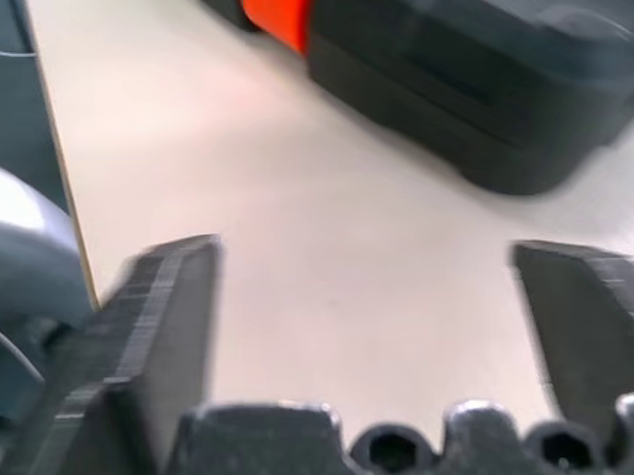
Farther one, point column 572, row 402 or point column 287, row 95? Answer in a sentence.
Of point column 572, row 402 and point column 287, row 95, the more distant from the viewpoint is point column 287, row 95.
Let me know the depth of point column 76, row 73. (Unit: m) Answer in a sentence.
Looking through the camera, point column 76, row 73 is about 0.22 metres away.
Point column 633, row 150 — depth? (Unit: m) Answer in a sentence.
Relative to the camera, point column 633, row 150 sits at a depth of 0.22 metres.
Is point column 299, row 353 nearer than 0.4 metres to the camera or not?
Yep.
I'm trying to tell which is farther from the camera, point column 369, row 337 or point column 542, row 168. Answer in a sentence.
Depth comparison of point column 369, row 337 and point column 542, row 168: the farther is point column 542, row 168.
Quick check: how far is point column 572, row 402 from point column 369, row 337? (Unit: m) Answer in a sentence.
In the real scene, point column 572, row 402 and point column 369, row 337 are separated by 0.08 metres, point to point.
